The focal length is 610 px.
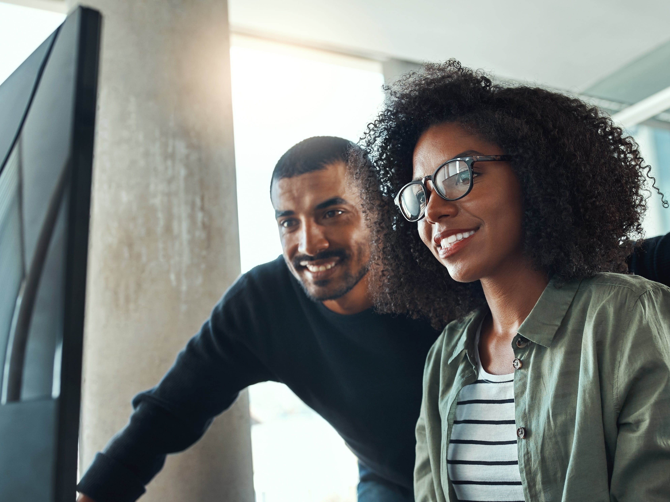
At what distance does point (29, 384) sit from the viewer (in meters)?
0.53

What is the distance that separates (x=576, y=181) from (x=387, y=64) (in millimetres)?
1545

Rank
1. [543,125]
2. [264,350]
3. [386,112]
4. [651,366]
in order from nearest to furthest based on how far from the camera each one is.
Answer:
[651,366] < [543,125] < [386,112] < [264,350]

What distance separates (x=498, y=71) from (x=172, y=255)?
8.04 ft

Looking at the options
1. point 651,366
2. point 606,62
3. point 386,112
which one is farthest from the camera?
point 606,62

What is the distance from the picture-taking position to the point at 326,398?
1.59 metres

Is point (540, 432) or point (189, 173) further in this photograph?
point (189, 173)

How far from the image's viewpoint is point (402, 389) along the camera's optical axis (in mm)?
1522

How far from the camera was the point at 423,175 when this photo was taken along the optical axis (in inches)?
45.3

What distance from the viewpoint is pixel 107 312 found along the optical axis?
163 centimetres

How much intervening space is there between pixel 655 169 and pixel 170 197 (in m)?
3.54

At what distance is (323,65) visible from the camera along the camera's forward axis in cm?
222

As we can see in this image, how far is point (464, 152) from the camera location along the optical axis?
1.10 metres

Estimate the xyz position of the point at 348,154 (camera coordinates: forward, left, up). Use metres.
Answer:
(1.62, -0.04, 0.25)

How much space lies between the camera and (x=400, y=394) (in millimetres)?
1520

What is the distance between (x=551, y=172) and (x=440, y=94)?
282 millimetres

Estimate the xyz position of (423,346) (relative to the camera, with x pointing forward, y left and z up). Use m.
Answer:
(1.52, -0.22, -0.24)

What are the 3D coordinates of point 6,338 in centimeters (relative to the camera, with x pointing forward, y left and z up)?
(57, 29, -8)

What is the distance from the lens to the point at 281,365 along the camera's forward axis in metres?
1.61

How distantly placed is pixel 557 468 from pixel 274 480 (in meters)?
1.11

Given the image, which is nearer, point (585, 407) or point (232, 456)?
point (585, 407)

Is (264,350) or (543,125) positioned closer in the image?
(543,125)

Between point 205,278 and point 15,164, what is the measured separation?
1082 mm
